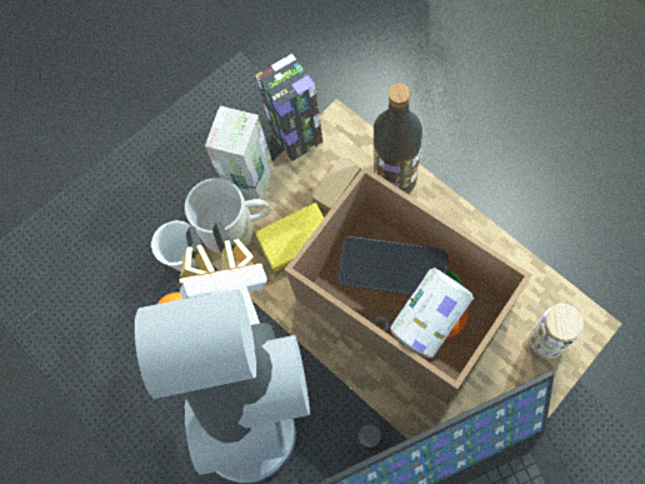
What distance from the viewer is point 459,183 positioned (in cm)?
234.3

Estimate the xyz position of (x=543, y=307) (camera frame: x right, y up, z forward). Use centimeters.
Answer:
(36.3, -10.7, 131.0)

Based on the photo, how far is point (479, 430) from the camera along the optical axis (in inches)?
43.99

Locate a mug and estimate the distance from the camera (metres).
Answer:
(224, 208), 1.400 metres

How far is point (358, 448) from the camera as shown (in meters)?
1.26

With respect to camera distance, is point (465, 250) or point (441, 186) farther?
point (441, 186)

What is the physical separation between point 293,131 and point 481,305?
422 mm

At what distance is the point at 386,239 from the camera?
1363 mm

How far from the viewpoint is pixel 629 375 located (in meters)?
2.13

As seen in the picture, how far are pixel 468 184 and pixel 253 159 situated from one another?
118.9 centimetres

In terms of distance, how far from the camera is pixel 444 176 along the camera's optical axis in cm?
235.2

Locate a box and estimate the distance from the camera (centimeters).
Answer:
[240, 151], 122.0 centimeters

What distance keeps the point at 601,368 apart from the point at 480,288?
0.99 meters

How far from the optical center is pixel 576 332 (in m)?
1.16

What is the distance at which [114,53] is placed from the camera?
8.393ft

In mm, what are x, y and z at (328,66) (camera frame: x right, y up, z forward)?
(17, 543, 2495)

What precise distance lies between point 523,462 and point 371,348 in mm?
288
